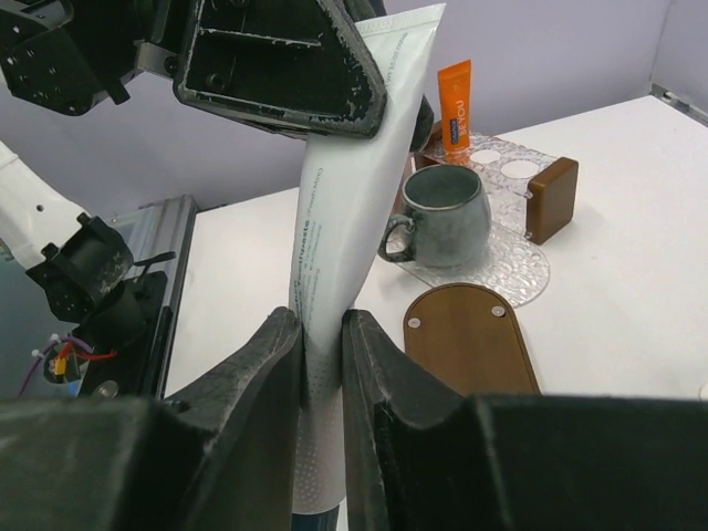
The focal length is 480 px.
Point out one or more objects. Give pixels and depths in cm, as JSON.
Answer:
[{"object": "grey-green mug", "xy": [439, 216], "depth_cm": 46.5}, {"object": "orange tube", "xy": [454, 105], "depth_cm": 54.9}]

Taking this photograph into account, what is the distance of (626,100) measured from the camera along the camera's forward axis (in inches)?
30.35

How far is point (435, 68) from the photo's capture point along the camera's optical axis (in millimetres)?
690

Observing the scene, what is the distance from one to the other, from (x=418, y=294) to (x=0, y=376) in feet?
1.65

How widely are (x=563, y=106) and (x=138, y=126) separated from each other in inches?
25.63

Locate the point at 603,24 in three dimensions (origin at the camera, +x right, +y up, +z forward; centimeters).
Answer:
(35.3, 34.1, 68.7)

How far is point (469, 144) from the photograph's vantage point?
0.58 metres

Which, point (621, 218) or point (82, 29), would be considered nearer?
point (82, 29)

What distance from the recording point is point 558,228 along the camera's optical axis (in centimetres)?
53.4

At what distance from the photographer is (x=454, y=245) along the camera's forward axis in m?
0.49

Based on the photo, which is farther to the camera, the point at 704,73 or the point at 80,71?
the point at 704,73

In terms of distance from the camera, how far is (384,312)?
0.50 m

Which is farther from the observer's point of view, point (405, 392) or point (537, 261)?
point (537, 261)

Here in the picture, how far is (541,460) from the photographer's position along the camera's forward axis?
0.105 feet

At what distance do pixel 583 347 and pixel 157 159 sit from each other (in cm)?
62.7

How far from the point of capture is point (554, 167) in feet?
1.63

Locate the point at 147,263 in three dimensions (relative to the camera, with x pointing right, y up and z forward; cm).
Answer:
(-27.6, 0.2, 62.4)
